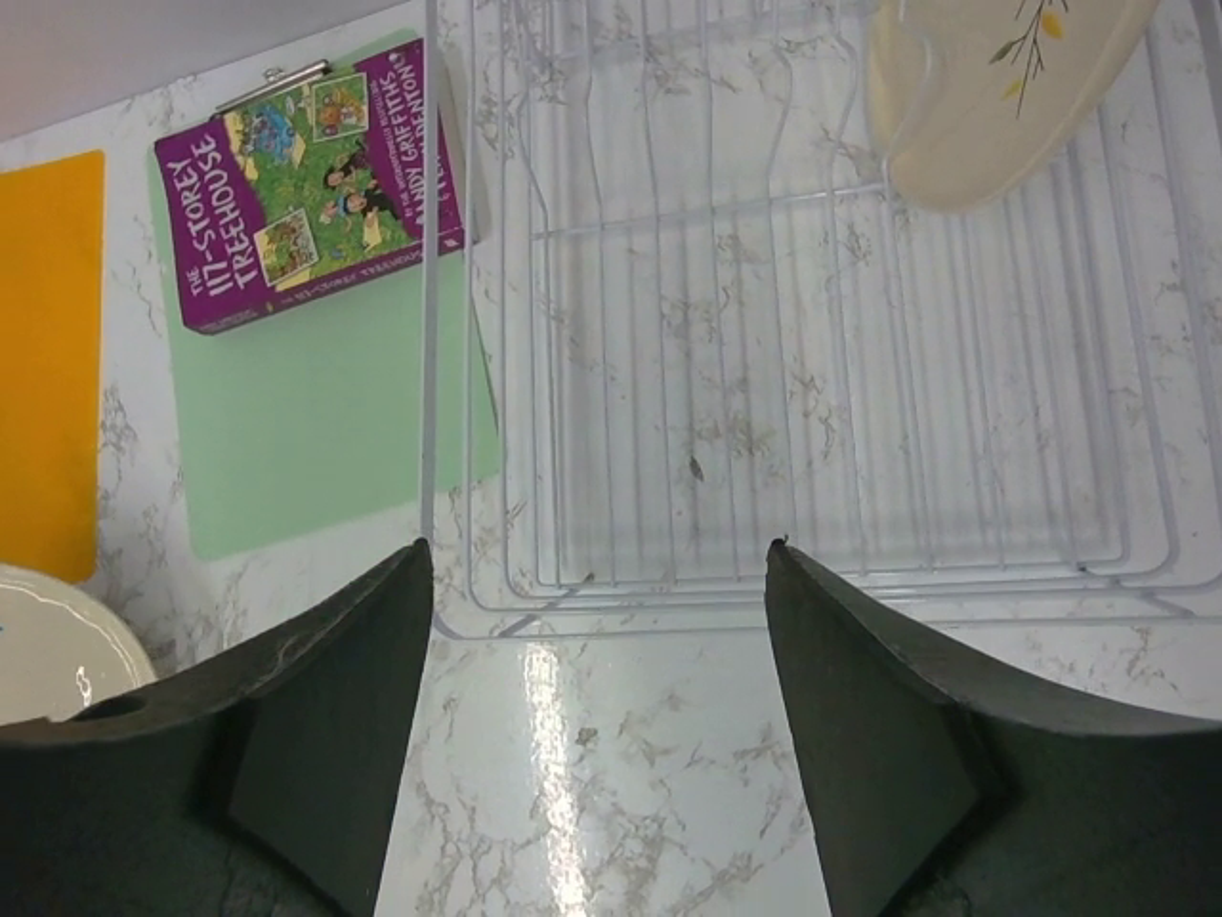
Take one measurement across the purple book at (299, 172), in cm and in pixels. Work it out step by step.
Real size: about 13.5 cm
Opposite edges: (273, 96), (340, 290)
Size in pixels = sqrt((340 - 273)^2 + (290 - 96)^2) = 205 px
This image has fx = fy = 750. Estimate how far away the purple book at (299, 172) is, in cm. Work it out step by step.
Distance = focal length * real size / size in pixels = 750 * 13.5 / 205 = 49.4 cm
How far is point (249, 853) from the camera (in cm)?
7.4
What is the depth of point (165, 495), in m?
0.484
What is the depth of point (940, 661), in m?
0.087
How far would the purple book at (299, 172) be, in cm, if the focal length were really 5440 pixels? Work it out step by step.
Distance = focal length * real size / size in pixels = 5440 * 13.5 / 205 = 358.2 cm
